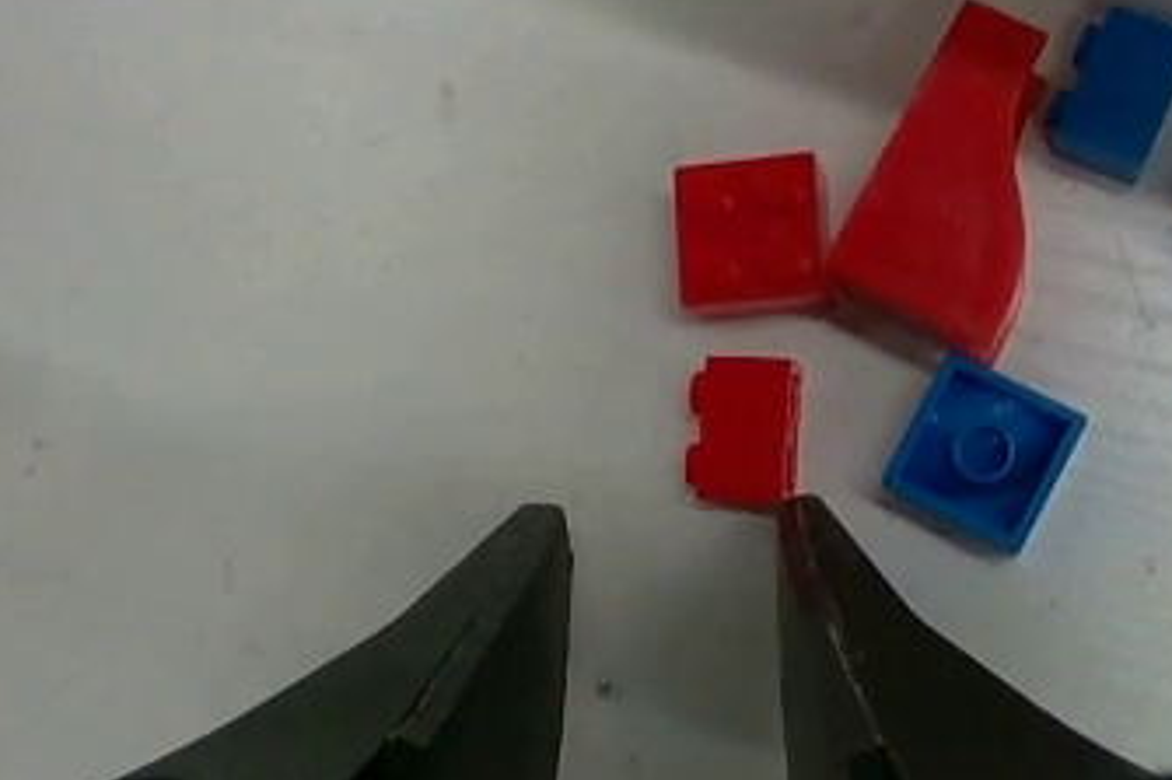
Question: Toward the blue brick @ (988, 445), how far does the small red lego @ (739, 463) need to go in each camera direction: left/right, up/down, forward/back? Report lengths in inches. Positive means right and up and forward.
Answer: [+1.0, +0.1, -0.3]

Question: Does the width of the small red lego @ (739, 463) fall short of 0.9 inches? Write 1 for yes and 0 for no.
Answer: 1

Question: Is the blue brick @ (988, 445) more than 1.4 inches in width? Write 1 for yes and 0 for no.
Answer: 0

